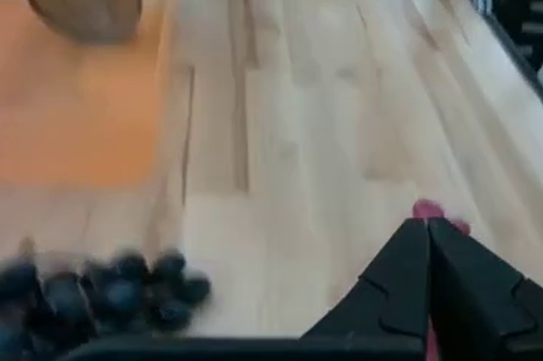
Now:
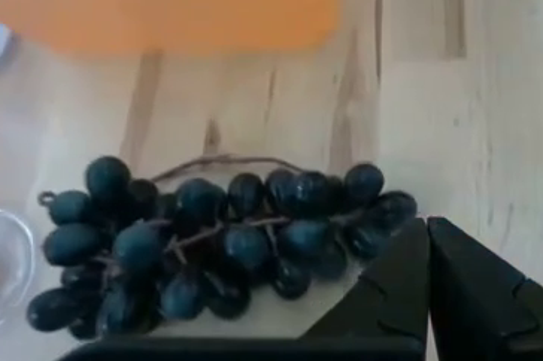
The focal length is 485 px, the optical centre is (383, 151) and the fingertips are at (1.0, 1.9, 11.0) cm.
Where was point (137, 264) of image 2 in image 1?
out of view
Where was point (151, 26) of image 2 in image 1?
out of view
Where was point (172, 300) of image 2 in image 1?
out of view
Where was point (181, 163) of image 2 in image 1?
out of view
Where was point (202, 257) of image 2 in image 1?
[22, 316]
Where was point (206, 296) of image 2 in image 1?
[24, 347]
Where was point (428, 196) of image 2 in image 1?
[220, 281]
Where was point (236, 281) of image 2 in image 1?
[53, 334]
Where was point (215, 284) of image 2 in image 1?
[32, 338]
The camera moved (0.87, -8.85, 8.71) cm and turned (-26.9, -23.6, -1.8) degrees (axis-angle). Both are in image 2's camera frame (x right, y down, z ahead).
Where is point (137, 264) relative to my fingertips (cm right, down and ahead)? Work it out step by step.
In image 1: out of view, so can't triangulate
Depth ~ 17.5 cm
Right of the camera = (x - centre x) * depth / focal length = (137 - 383) * 17.5 / 485 = -8.9 cm
Down from the camera = (y - centre y) * depth / focal length = (264 - 151) * 17.5 / 485 = 4.1 cm
Offset = (right, down, depth) - fingertips = (-8.9, 4.1, 17.5) - (1.0, 1.9, 11.0) = (-9.9, 2.2, 6.5) cm
Between the fingers? no
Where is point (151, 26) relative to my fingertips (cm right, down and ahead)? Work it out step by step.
In image 1: out of view, so can't triangulate
Depth ~ 23.1 cm
Right of the camera = (x - centre x) * depth / focal length = (151 - 383) * 23.1 / 485 = -11.0 cm
Down from the camera = (y - centre y) * depth / focal length = (26 - 151) * 23.1 / 485 = -6.0 cm
Offset = (right, down, depth) - fingertips = (-11.0, -6.0, 23.1) - (1.0, 1.9, 11.0) = (-12.0, -7.9, 12.1) cm
Between the fingers? no
